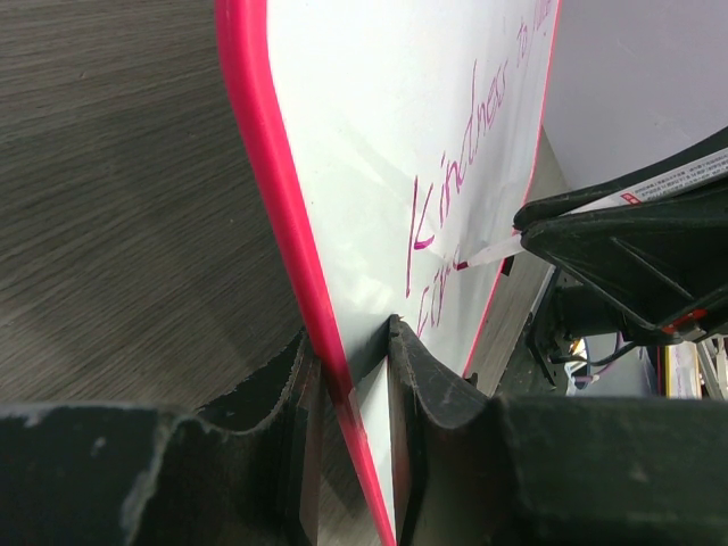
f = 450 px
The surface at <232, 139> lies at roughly twenty-six centimetres from the camera.
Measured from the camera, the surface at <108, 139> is twenty-one centimetres away.
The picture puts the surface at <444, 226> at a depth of eighteen centimetres.
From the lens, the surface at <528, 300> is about fifty-one centimetres away.
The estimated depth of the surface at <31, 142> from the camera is nineteen centimetres.
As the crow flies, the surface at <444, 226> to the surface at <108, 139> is sixteen centimetres.
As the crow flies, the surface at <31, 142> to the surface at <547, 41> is thirty-five centimetres.
